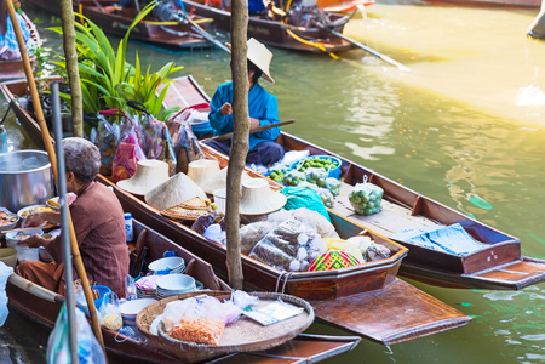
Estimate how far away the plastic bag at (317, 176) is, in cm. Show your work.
Opposite edges: (305, 177), (327, 177)
Actual size ≈ 17.0 cm
Apparent size = 327 - 305 = 22 px
Focal length ≈ 620 px
Depth = focal length · actual size / apparent size = 620 · 17.0 / 22 = 479.1 cm
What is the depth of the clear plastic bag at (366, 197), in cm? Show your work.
Opposite edges: (365, 174), (365, 215)
Actual size ≈ 29.8 cm
Apparent size = 215 - 174 = 41 px
Depth = focal length · actual size / apparent size = 620 · 29.8 / 41 = 450.6 cm
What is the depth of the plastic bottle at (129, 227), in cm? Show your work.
Opposite edges: (127, 212), (130, 242)
Actual size ≈ 18.9 cm
Apparent size = √((130 - 127)² + (242 - 212)²) = 30 px
Depth = focal length · actual size / apparent size = 620 · 18.9 / 30 = 390.6 cm
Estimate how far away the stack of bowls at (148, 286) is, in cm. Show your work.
Opposite edges: (135, 285), (157, 285)
Actual size ≈ 11.5 cm
Apparent size = 157 - 135 = 22 px
Depth = focal length · actual size / apparent size = 620 · 11.5 / 22 = 324.1 cm
